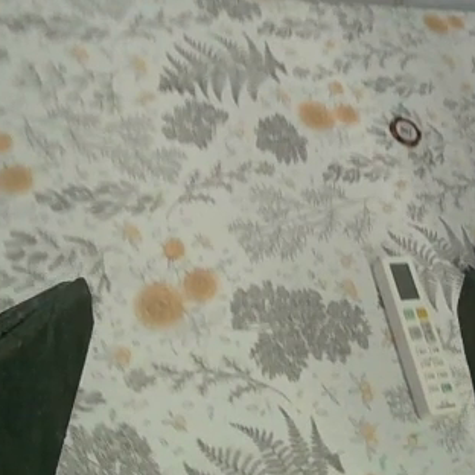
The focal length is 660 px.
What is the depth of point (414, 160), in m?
0.733
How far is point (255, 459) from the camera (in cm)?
49.4
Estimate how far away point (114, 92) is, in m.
0.629
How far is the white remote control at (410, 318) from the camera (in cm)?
59.5
